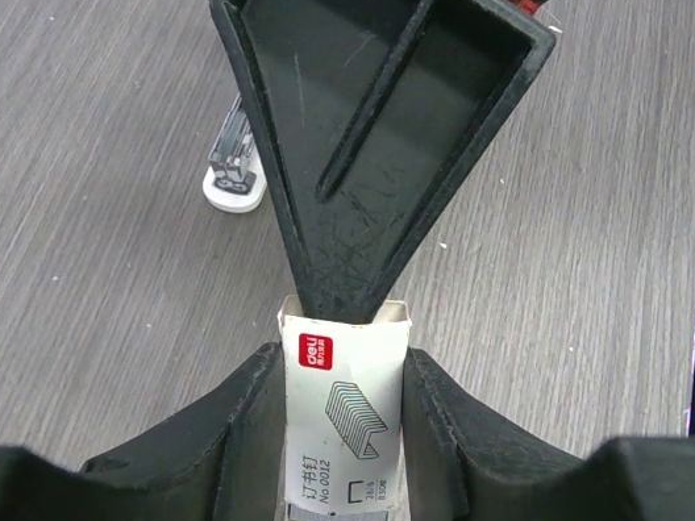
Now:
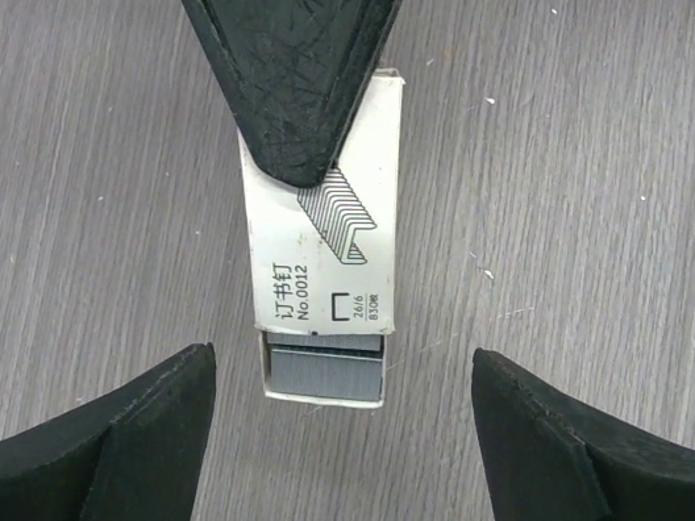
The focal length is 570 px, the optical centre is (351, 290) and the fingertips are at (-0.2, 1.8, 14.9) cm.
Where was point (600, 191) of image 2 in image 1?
[535, 337]
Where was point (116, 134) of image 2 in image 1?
[85, 221]
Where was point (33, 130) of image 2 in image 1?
[1, 204]
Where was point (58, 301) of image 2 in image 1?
out of view
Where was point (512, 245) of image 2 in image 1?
[453, 377]
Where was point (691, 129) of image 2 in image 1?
[612, 295]
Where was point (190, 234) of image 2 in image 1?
[140, 326]
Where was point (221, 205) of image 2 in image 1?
[178, 303]
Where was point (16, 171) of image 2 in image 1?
out of view
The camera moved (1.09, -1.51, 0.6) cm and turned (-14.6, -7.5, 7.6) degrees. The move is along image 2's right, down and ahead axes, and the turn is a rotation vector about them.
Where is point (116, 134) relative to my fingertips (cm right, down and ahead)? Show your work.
Same point in image 1: (85, 221)
Lens distortion: small
Corrected for the turn = (85, 221) rotated by (14.6, 7.5, -7.6) degrees = (143, 106)
Disparity in y = 106 − 134 = -28 px
Pixels from centre = 106 − 290 = -184 px
Depth = (focal length × move down − pixels from centre × move ahead) / disparity = (570 × (-1.51) − (-184) × 0.6) / (-28) = (-860.7 − (-110.4)) / (-28) = -750.3 / (-28) = 26.8 cm
Right of the camera = (x − centre x) × depth / focal length = (116 − 351) × 26.8 / 570 = -11.0 cm
Down from the camera = (y − centre y) × depth / focal length = (134 − 290) × 26.8 / 570 = -7.3 cm
Offset = (right, down, depth) − fingertips = (-11.0, -7.3, 26.8) − (-0.2, 1.8, 14.9) = (-10.8, -9.1, 11.9) cm
Would the fingertips close on that exact spot? no
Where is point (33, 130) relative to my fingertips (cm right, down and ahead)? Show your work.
Same point in image 1: (1, 204)
Lens distortion: small
Corrected for the turn = (1, 204) rotated by (14.6, 7.5, -7.6) degrees = (62, 102)
Disparity in x = 62 − 33 = 29 px
Pixels from centre = 62 − 351 = -289 px
Depth = (focal length × move right − pixels from centre × move ahead) / disparity = (570 × 1.09 − (-289) × 0.6) / 29 = (621.3 − (-173.4)) / 29 = 794.7 / 29 = 27.4 cm
Right of the camera ≈ -15.4 cm
Down from the camera ≈ -7.8 cm
Offset = (right, down, depth) − fingertips = (-15.4, -7.8, 27.4) − (-0.2, 1.8, 14.9) = (-15.2, -9.6, 12.5) cm
Would the fingertips close on that exact spot? no
